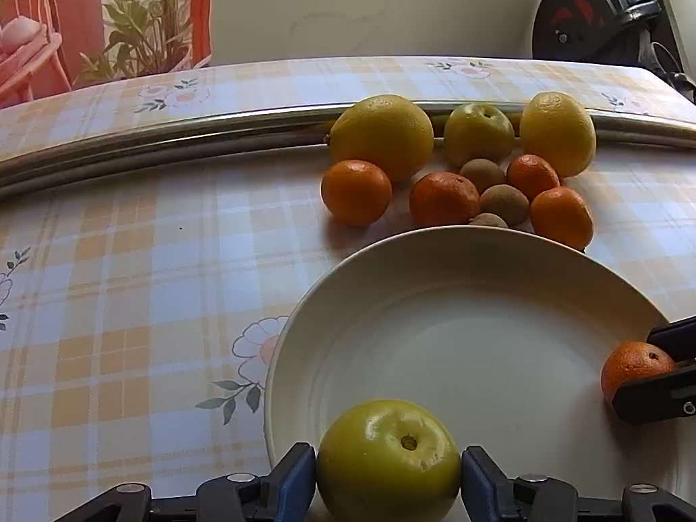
A gripper closing on the orange at pixel <355, 189> needs an opening of about 3.8 centimetres.
In the comparison between the exercise bike at pixel <605, 12> and the white bowl, the closer to the camera is the white bowl.
Of the orange at pixel <355, 189> and the green apple at pixel <388, 469>, nearest the camera position is the green apple.
